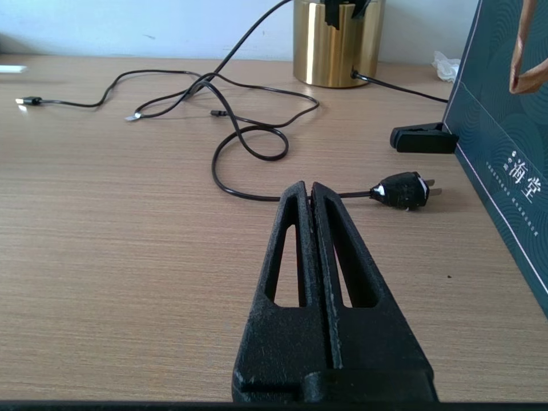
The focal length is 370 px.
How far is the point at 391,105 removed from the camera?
1.479 feet

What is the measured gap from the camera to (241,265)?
0.254 m

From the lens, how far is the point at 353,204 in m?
0.307

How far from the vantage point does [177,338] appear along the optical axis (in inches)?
8.33

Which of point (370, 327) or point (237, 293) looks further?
point (237, 293)

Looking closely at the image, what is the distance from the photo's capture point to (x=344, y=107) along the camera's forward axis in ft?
1.470

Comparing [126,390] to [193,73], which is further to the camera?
[193,73]

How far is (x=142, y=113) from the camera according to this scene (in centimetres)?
43.7

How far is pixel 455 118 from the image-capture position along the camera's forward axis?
364mm

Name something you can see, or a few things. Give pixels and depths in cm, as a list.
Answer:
- black two-pin plug (405, 191): 29.1 cm

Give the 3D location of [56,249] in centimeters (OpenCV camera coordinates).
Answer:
(-15.8, 3.2, 26.6)

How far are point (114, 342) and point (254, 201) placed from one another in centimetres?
14.9

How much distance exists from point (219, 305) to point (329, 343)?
16.5 cm

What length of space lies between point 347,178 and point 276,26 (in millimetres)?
337

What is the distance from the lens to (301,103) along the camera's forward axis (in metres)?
0.457

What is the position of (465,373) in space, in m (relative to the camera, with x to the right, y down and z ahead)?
(0.105, 0.092, 0.197)

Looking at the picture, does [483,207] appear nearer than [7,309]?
No

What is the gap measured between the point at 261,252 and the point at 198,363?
0.089m
